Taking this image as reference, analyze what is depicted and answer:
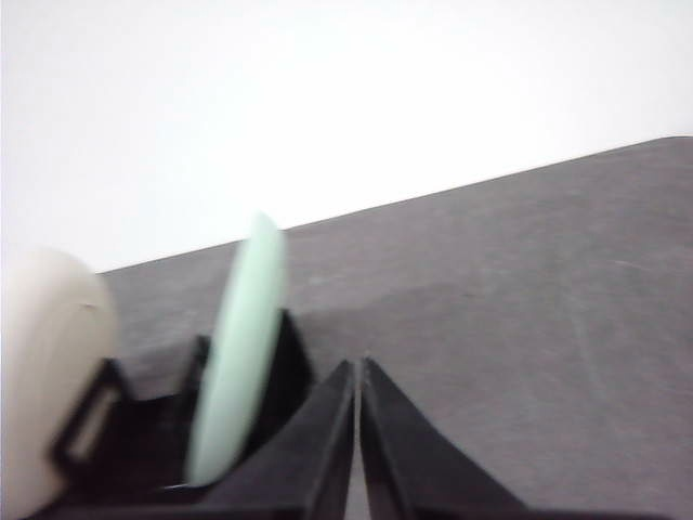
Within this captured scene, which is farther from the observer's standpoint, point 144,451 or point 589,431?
point 144,451

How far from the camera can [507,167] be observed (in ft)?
2.38

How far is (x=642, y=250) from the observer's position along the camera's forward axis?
48.6cm

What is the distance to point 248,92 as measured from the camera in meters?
0.68

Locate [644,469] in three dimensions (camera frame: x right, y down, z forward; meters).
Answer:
(0.174, 0.127, 0.296)

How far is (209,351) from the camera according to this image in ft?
1.41

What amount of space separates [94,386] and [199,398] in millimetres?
92

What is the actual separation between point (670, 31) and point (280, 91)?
51.7 cm

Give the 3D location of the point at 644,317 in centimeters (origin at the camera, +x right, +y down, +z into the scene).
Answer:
(23.8, 4.9, 40.5)

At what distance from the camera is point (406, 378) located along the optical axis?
417mm

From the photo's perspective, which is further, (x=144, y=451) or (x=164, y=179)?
(x=164, y=179)

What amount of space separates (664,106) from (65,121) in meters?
0.84

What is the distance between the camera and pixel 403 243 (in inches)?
24.94

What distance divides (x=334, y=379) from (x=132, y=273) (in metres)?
0.76

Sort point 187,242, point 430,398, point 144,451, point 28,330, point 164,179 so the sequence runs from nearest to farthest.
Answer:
point 28,330 < point 430,398 < point 144,451 < point 164,179 < point 187,242

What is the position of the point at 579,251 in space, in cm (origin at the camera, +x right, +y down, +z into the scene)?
(23.3, -0.7, 51.2)

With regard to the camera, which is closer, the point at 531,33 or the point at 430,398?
the point at 430,398

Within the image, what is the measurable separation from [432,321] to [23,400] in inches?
13.02

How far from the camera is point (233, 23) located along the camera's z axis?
641mm

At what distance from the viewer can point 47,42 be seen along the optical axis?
2.125ft

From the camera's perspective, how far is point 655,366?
1.177ft

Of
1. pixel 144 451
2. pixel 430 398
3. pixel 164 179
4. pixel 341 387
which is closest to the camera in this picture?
pixel 341 387

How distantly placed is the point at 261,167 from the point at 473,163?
1.034ft
